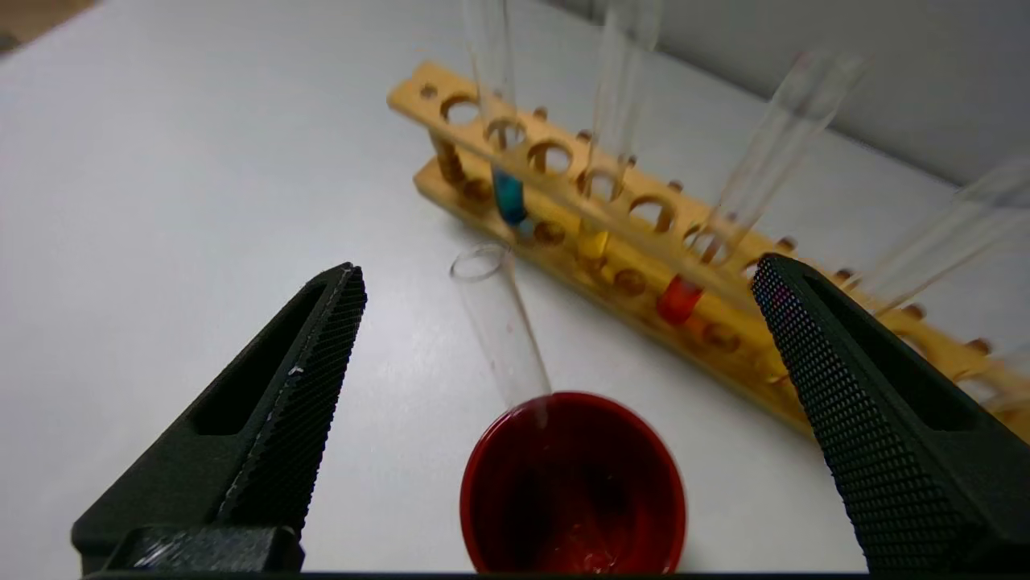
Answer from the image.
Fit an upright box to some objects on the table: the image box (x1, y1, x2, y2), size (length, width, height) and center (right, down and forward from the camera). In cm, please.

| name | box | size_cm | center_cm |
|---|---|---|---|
| red cup | [460, 392, 687, 574] | [7.9, 6.1, 8.7] | [2.2, 9.0, 22.9] |

